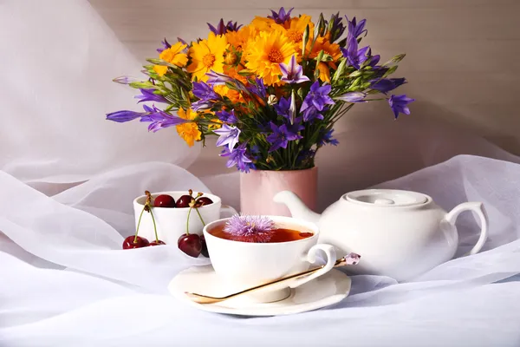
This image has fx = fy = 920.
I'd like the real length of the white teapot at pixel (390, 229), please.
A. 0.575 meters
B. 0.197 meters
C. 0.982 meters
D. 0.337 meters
B
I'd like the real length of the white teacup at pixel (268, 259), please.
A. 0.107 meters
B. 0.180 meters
A
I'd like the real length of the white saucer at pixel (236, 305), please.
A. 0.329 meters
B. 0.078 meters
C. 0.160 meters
C
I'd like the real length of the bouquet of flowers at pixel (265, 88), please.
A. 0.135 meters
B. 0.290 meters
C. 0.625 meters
B
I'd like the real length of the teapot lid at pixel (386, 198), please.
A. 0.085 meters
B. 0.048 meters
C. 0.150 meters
A
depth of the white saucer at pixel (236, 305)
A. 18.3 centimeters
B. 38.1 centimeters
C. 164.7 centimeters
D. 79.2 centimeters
D
